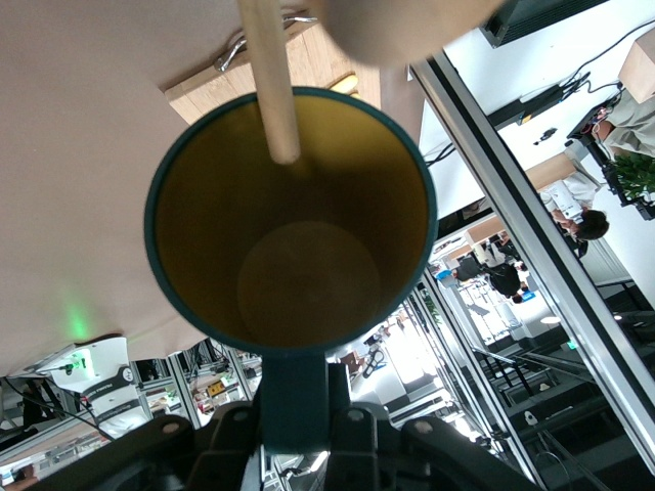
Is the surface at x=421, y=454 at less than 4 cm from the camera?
no
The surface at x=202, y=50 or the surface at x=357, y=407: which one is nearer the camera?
the surface at x=357, y=407
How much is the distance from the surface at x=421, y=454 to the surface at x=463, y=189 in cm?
approx. 143.2 cm
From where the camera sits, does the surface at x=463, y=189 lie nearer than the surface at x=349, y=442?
no
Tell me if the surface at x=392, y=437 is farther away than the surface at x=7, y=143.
no
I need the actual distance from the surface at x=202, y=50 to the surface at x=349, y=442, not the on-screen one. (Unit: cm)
approx. 40.0 cm
